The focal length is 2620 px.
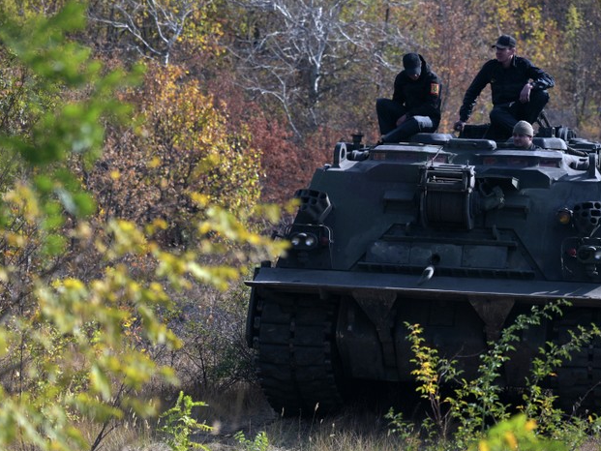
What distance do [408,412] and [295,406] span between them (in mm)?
1902

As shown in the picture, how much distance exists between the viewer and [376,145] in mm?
22616

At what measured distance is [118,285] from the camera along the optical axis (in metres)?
7.47

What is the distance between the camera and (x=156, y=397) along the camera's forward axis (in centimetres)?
2266

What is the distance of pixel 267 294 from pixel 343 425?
131 centimetres

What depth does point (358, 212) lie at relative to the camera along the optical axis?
68.7ft

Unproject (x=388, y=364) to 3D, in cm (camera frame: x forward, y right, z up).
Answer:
(2037, 69, -108)

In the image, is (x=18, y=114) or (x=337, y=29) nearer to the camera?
(x=18, y=114)

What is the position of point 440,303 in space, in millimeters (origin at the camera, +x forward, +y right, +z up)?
(19869, 1066, -592)

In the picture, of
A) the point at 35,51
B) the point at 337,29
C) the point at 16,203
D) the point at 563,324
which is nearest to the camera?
the point at 35,51

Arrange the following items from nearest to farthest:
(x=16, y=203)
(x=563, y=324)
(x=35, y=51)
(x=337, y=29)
(x=35, y=51) → (x=16, y=203) → (x=563, y=324) → (x=337, y=29)

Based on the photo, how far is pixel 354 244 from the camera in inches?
812

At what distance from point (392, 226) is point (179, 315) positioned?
5397 mm

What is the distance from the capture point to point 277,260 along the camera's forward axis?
21.0m

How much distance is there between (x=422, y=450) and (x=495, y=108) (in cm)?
707

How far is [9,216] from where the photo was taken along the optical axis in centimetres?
1185

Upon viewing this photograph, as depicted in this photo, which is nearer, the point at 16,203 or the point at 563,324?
the point at 16,203

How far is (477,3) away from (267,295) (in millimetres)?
53459

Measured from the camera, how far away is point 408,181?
21122 mm

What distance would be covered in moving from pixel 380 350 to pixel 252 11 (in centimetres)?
3688

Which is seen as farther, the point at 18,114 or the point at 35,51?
the point at 18,114

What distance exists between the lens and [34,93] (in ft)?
53.6

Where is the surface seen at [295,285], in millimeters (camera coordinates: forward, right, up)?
(19608, -36, -453)
